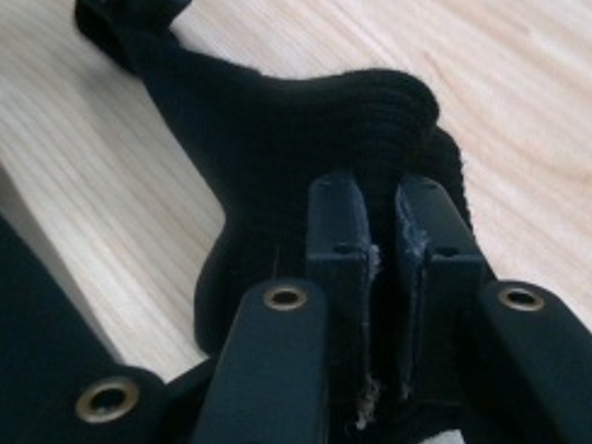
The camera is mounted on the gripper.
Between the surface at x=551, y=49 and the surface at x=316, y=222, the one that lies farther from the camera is the surface at x=551, y=49.
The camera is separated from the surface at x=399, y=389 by 8.9cm.
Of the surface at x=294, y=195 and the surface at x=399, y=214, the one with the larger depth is the surface at x=294, y=195.
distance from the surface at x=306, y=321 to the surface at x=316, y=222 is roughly 2.2cm
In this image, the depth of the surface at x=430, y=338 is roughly 7.9cm.
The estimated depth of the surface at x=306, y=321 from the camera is 6.9cm.
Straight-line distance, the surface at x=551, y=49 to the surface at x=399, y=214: 22.6cm.
